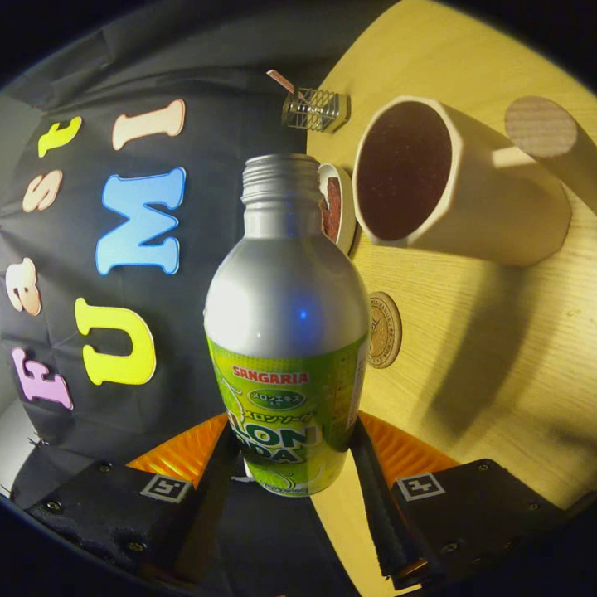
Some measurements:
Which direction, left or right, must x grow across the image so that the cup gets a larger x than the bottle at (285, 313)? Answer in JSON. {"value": "right"}
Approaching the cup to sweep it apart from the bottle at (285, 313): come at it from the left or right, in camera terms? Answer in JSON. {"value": "left"}
